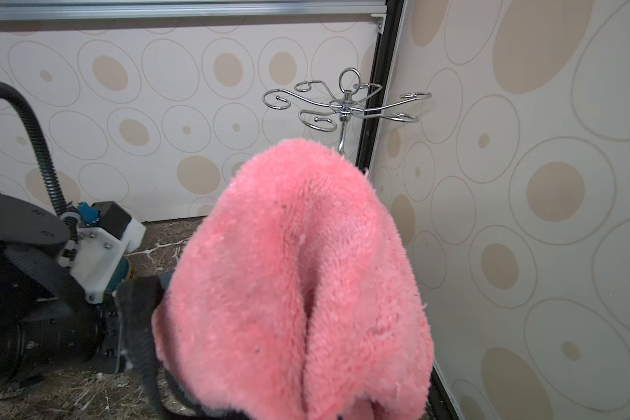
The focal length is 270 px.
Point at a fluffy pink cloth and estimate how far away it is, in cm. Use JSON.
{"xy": [293, 338], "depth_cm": 7.7}
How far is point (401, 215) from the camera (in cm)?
60.0
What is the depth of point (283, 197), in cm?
8.8
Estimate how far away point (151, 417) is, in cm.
41.7
